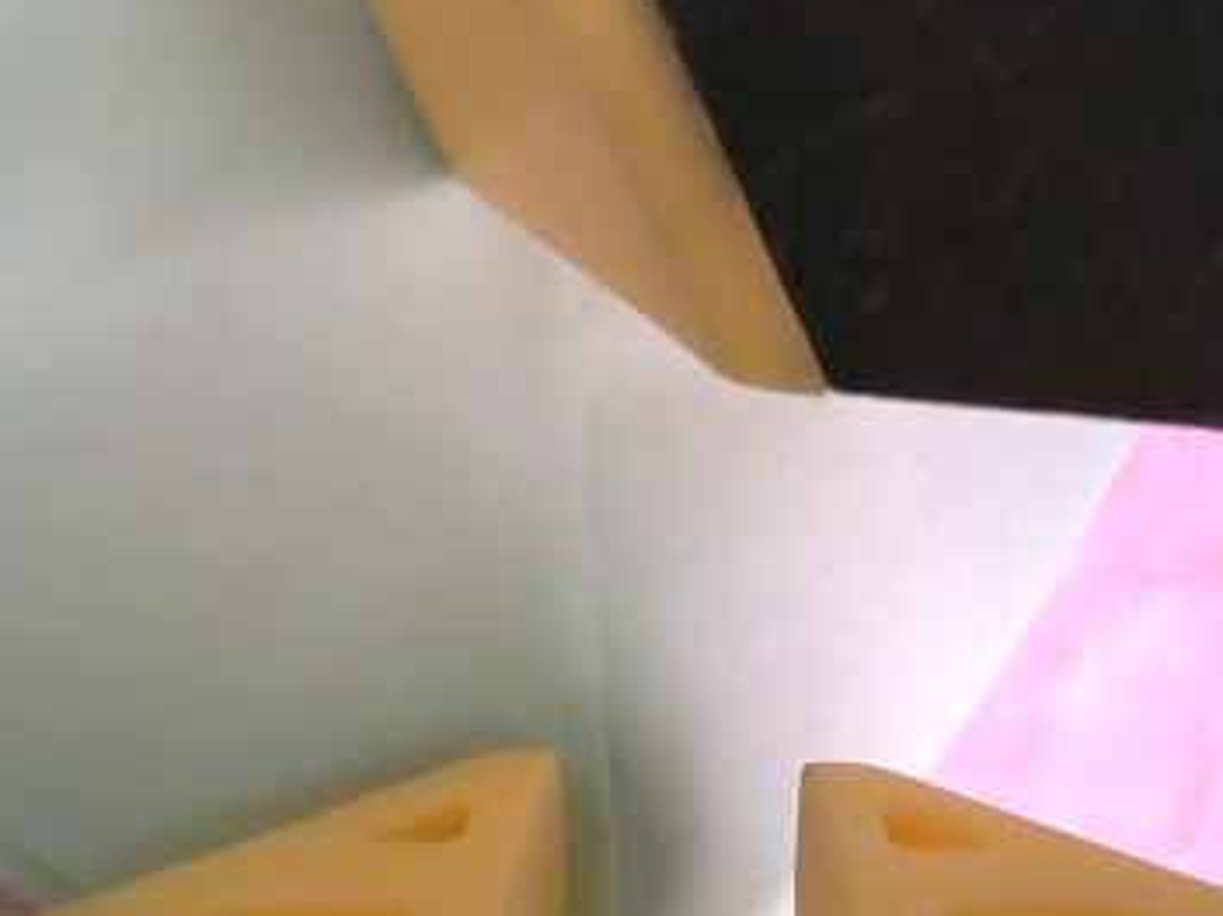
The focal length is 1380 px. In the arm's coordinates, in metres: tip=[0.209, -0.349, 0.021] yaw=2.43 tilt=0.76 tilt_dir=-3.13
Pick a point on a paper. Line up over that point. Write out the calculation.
Paper: pixel (92, 437)
Where the gripper would land: (624, 797)
Gap right in the image ~ -0.037 m
Gap up in the image ~ 0.028 m
Image right, in the arm's axes = (cos(yaw), sin(yaw)) = (cos(2.43), sin(2.43)) = (-0.757, 0.653)
Image up, in the arm's axes = (-sin(yaw), cos(yaw)) = (-0.653, -0.757)
Move = gap right * image right + gap up * image up = -0.037 * (-0.757, 0.653) + 0.028 * (-0.653, -0.757) = (0.010, -0.045) m
Goal = tip + move = (0.209, -0.349) + (0.010, -0.045) = (0.219, -0.394) m
Length of the move = sqrt(0.010**2 + (-0.045)**2) = 0.046 m
Lined up to begin with (within 0.02 m)? 0.046 >= 0.02, so no
